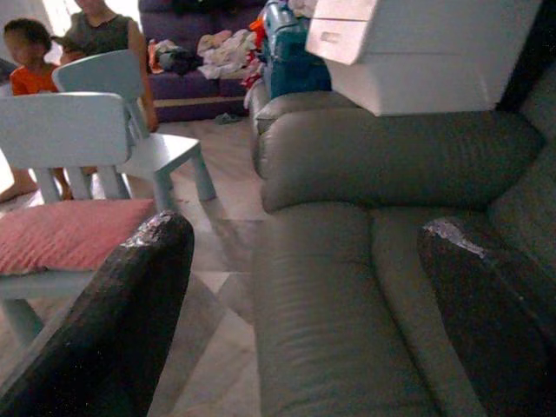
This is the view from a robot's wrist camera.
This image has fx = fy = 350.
how far away is the surface at column 272, row 43 from the camera in this shot
(A) 110.8 centimeters (B) 202.3 centimeters
Answer: (A) 110.8 centimeters
how far away is the pillow at column 69, row 235 from the camera in this shot
(A) 39.6 centimeters (B) 371.5 centimeters (C) 83.5 centimeters (D) 176.1 centimeters
Answer: (C) 83.5 centimeters
how far away is the surface at column 381, row 399 from the camera in this shot
(A) 60.6 centimeters (B) 42.7 centimeters (C) 86.2 centimeters
Answer: (B) 42.7 centimeters
how far away is the surface at column 314, row 394 from the camera in this shot
(A) 21.5 centimeters (B) 43.6 centimeters
Answer: (B) 43.6 centimeters
